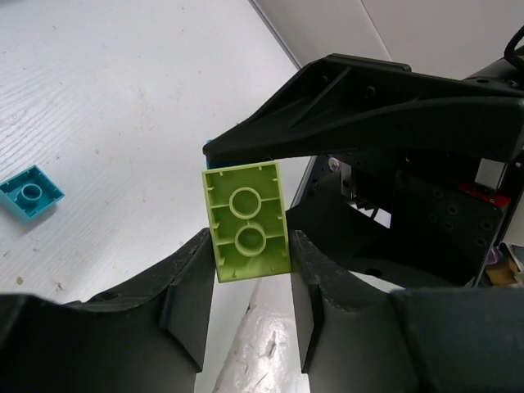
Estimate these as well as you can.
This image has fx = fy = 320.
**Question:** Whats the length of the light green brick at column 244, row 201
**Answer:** 1.9in

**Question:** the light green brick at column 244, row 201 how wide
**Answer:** 1.3in

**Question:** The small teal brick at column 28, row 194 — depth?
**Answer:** 9.7in

